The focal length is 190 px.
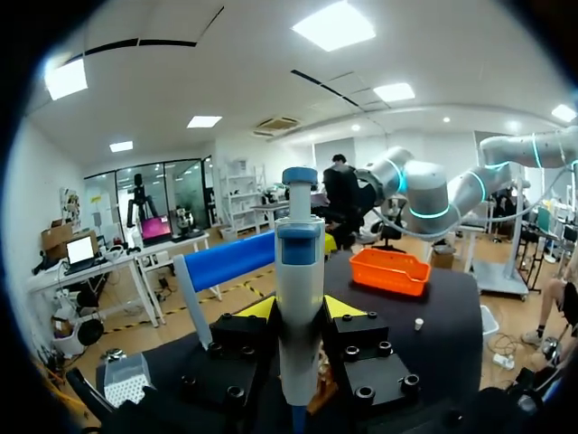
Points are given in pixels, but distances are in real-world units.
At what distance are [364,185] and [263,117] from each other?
4019 mm

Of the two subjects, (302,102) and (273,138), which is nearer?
(302,102)

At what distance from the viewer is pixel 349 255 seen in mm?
929

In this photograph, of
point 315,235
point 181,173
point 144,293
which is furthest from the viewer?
point 181,173

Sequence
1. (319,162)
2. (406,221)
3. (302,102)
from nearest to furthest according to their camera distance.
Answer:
(302,102) → (406,221) → (319,162)

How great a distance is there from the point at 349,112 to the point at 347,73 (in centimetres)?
172.9

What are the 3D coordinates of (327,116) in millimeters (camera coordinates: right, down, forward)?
(680, -2472, 3799)

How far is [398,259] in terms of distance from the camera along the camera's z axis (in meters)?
0.669

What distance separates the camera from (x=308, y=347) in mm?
91

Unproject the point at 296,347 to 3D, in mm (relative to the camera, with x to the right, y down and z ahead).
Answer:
(0, 68, 91)

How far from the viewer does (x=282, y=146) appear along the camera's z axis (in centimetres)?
592.8

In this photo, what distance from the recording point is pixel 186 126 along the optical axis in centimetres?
308.6

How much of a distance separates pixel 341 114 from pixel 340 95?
40.90 inches

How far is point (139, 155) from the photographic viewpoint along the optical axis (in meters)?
3.751

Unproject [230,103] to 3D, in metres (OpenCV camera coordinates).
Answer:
(-1.123, -2.059, 2.620)

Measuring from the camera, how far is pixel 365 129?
14.762 ft

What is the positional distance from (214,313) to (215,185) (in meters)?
3.919

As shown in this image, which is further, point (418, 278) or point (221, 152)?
point (221, 152)

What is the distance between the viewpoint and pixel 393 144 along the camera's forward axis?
456.7cm

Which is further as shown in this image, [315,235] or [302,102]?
[302,102]

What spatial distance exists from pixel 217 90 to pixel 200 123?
1253mm

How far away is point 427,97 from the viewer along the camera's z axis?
219.3cm

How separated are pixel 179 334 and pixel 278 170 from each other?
539.6 centimetres
